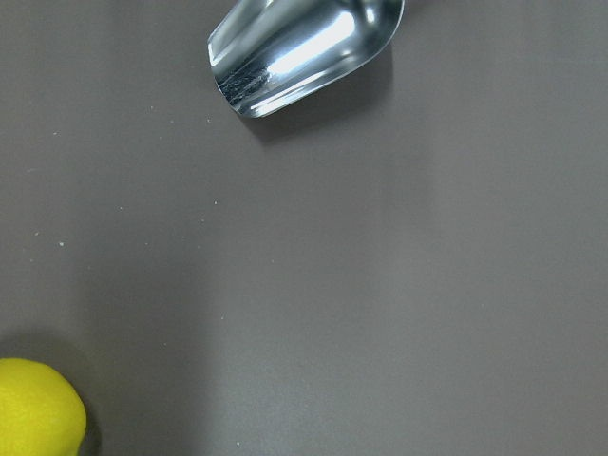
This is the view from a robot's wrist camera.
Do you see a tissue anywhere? no
